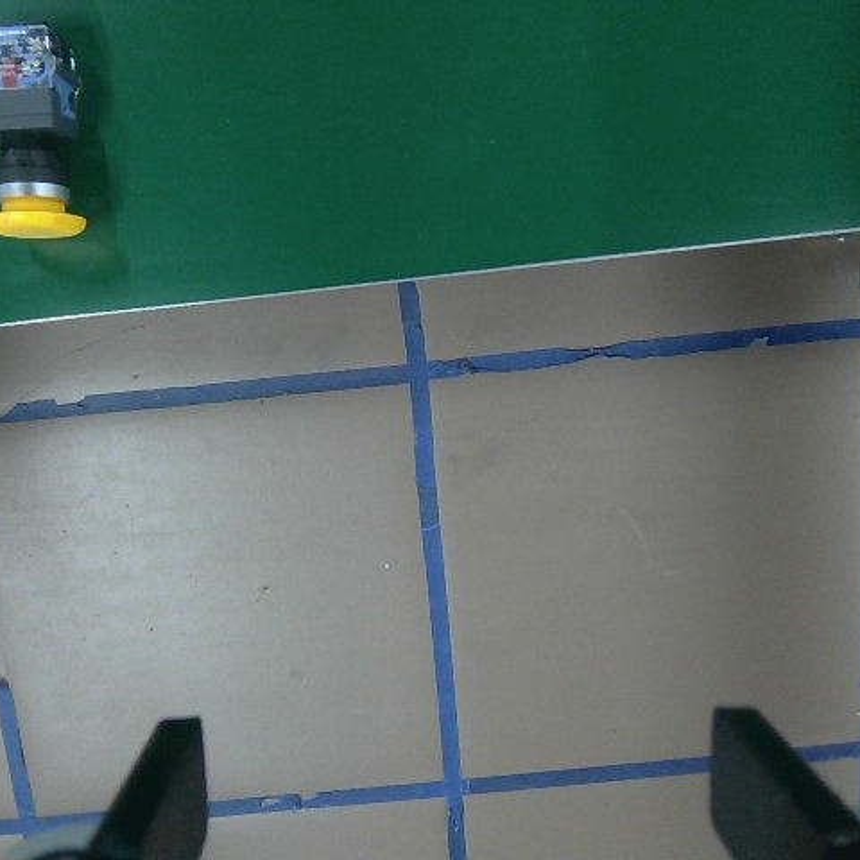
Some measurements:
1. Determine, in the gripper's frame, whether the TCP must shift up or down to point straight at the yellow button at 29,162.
up
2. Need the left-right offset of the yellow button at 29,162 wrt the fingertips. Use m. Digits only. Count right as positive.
-0.159
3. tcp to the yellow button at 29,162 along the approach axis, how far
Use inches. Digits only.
7.6
